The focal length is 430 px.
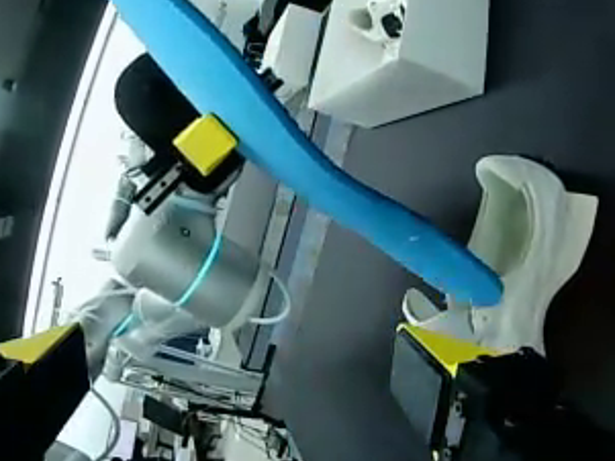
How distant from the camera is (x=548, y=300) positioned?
354mm

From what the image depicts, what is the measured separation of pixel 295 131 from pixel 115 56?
15.777ft

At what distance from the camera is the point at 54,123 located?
3987mm

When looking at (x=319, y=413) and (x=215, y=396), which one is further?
(x=215, y=396)

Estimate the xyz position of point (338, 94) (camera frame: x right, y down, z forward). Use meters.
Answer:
(0.055, -0.224, 0.690)

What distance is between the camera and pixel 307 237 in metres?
1.11

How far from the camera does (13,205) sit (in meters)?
3.98

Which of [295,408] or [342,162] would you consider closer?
[295,408]

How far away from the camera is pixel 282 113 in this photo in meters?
0.16

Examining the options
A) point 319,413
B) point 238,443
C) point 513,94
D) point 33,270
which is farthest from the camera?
point 33,270

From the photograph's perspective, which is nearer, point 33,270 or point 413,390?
point 413,390

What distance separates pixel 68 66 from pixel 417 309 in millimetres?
4862

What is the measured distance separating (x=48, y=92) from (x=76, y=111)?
0.43m

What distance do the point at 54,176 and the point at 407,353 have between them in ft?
15.91

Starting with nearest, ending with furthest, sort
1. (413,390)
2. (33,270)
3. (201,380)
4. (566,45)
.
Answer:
1. (413,390)
2. (566,45)
3. (201,380)
4. (33,270)

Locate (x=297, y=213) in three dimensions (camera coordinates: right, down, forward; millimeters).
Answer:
(-31, -53, 1312)

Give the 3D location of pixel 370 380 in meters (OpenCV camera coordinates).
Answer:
(0.104, 0.236, 0.644)

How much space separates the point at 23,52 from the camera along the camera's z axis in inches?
145.23

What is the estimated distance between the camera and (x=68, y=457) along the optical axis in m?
0.41

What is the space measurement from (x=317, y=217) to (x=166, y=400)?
1729mm

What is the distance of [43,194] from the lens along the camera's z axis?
406.2 cm

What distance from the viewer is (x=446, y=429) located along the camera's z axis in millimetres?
85

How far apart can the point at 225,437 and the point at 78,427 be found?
1.98 metres
